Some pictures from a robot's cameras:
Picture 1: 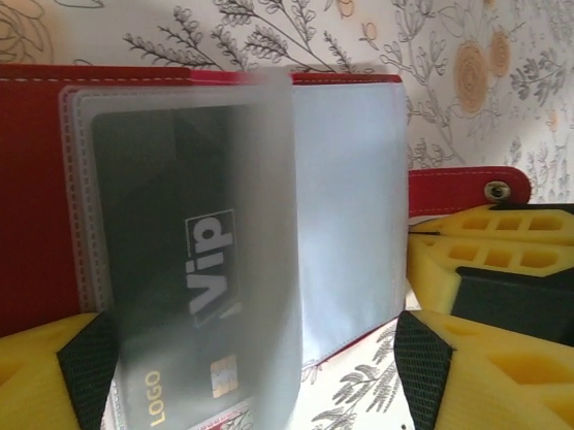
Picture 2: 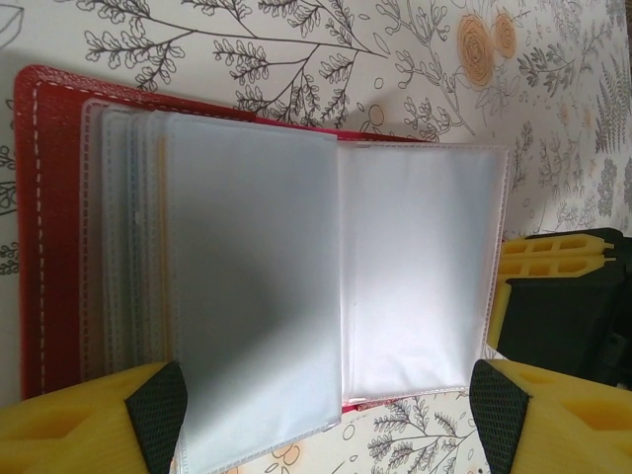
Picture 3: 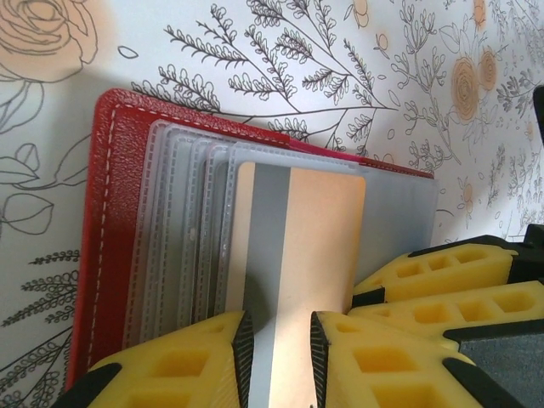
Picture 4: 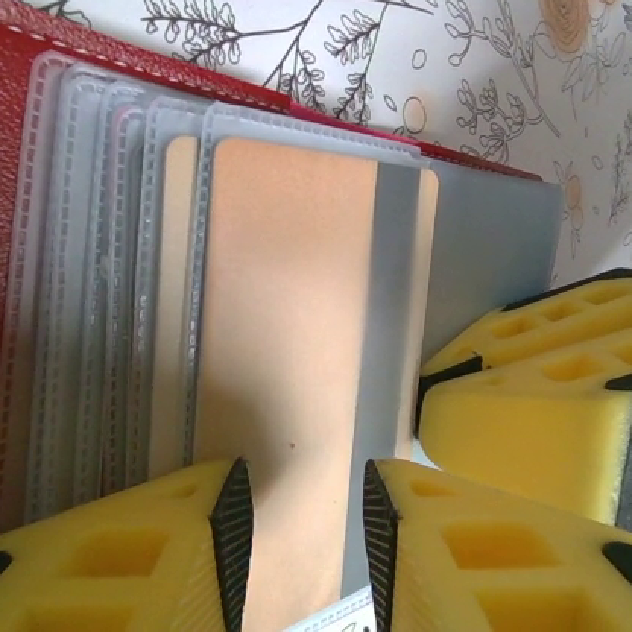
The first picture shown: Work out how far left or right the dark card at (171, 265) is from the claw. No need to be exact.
0.02 meters left
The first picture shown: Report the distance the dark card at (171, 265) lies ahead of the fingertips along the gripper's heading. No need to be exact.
0.01 meters
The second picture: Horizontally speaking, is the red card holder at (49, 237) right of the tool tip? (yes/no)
No
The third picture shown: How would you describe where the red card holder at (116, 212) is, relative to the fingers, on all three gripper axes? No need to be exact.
0.04 meters left, then 0.04 meters up, then 0.00 meters back
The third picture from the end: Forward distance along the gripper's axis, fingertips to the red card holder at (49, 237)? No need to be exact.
0.01 meters
